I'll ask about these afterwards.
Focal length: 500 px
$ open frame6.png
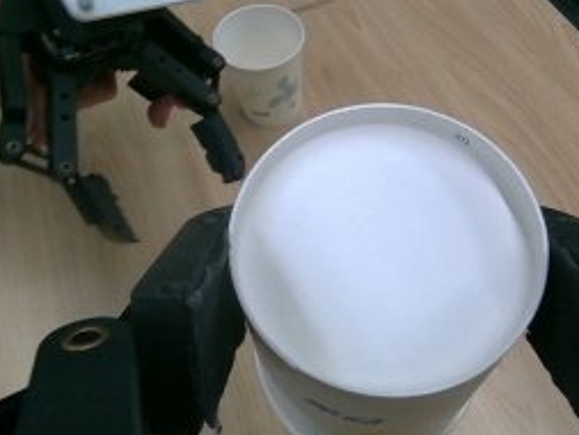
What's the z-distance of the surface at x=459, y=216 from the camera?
About 3.5 inches
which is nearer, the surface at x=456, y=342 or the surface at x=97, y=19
The surface at x=456, y=342
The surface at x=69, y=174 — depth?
About 9.5 inches
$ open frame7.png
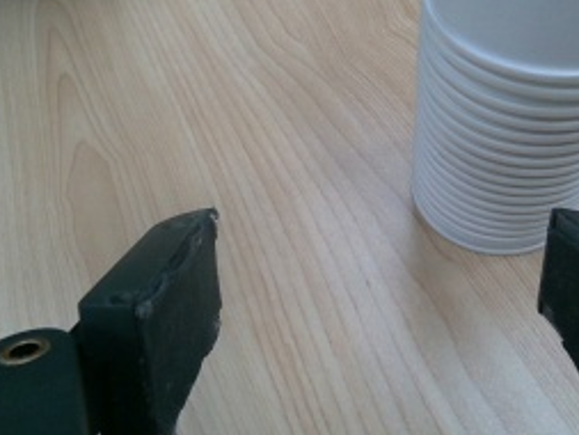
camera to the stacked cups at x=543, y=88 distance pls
About 4.7 inches
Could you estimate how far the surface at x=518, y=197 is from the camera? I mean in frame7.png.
About 6.3 inches
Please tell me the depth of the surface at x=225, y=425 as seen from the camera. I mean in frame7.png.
About 7.0 inches
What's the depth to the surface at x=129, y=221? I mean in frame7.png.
About 9.2 inches
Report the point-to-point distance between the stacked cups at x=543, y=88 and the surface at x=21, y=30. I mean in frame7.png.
About 12.7 inches
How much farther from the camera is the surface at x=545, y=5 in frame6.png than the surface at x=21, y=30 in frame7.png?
6.3 inches
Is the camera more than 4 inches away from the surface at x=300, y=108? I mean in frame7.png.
Yes
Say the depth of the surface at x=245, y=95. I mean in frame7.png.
About 10.4 inches
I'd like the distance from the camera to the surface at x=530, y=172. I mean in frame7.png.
About 5.8 inches
